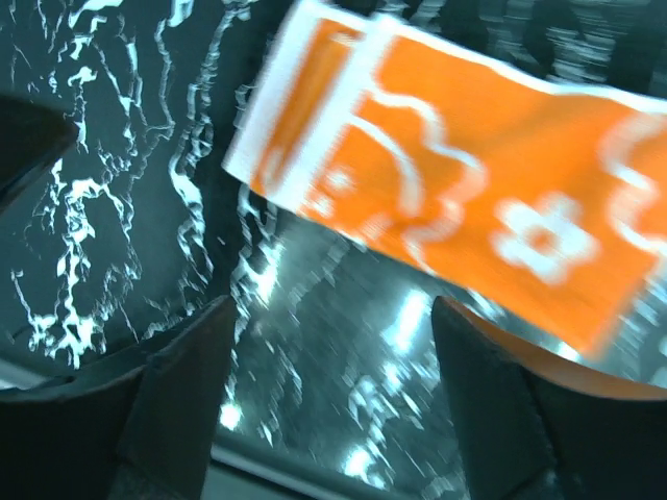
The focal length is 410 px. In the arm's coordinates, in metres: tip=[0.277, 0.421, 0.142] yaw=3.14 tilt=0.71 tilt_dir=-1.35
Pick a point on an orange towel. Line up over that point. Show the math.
Orange towel: pixel (508, 182)
Where the gripper would land: (371, 249)
Gap right in the image ≈ 0.081 m
Gap up in the image ≈ 0.043 m
Image right, in the arm's axes = (cos(yaw), sin(yaw)) = (cos(3.14), sin(3.14)) = (-1.000, 0.002)
Image up, in the arm's axes = (-sin(yaw), cos(yaw)) = (-0.002, -1.000)
Move = gap right * image right + gap up * image up = 0.081 * (-1.000, 0.002) + 0.043 * (-0.002, -1.000) = (-0.081, -0.043) m
Target = tip + move = (0.277, 0.421) + (-0.081, -0.043) = (0.196, 0.378) m
Distance to move = sqrt((-0.081)^2 + (-0.043)^2) = 0.092 m
Lined up to begin with (within 0.02 m)? 0.092 >= 0.02, so no
